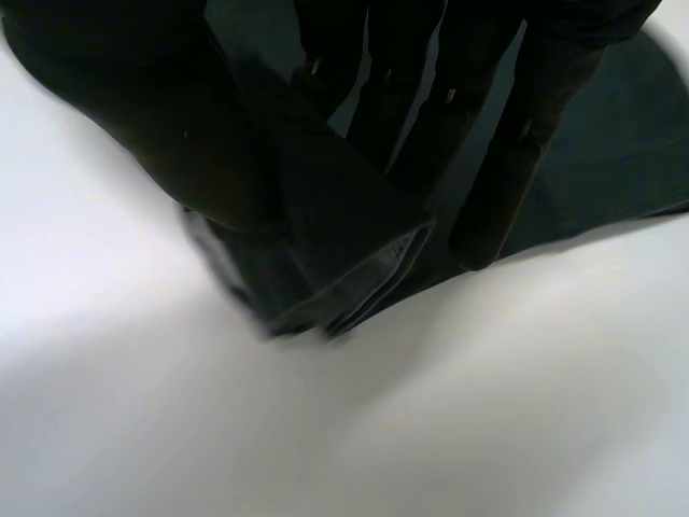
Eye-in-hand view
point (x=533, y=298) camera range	23.8 cm.
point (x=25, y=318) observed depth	20.4 cm.
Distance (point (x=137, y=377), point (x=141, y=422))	2.1 cm.
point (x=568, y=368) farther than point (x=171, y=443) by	3.2 cm.
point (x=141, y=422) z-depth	19.7 cm.
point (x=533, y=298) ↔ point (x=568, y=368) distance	4.1 cm.
